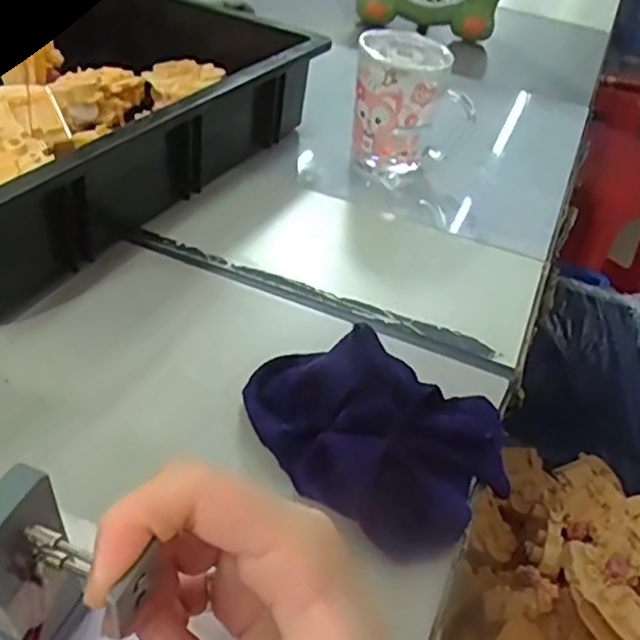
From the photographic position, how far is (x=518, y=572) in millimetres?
651

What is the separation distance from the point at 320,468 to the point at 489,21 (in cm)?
86.0

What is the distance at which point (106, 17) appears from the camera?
0.760 m

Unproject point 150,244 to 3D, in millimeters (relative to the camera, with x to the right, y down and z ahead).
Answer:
(-132, -59, 529)

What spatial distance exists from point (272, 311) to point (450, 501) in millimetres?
185

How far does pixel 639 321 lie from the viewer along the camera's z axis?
0.756 metres

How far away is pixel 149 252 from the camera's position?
51.6 centimetres

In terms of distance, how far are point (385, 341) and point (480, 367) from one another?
67 millimetres

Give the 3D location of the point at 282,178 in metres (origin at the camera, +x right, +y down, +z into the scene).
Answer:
(-0.037, -0.139, 0.664)

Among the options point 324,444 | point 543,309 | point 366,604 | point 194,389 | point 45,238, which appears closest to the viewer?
point 366,604

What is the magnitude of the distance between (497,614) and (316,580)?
0.487 m

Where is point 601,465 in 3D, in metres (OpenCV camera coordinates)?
(0.336, 0.174, 0.812)

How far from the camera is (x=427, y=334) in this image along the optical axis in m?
0.481

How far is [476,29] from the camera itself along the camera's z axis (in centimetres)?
101.0

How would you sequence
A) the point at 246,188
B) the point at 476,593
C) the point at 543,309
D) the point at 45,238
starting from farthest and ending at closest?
the point at 246,188
the point at 476,593
the point at 543,309
the point at 45,238

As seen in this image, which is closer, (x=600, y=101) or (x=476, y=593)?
(x=476, y=593)

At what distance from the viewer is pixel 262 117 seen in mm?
641

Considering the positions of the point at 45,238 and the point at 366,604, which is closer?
the point at 366,604

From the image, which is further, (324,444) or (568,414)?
(568,414)

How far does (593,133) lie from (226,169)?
1180 mm

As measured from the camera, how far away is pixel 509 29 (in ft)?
3.297

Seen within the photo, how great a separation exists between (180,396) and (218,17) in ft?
1.610

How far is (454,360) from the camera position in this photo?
18.05 inches
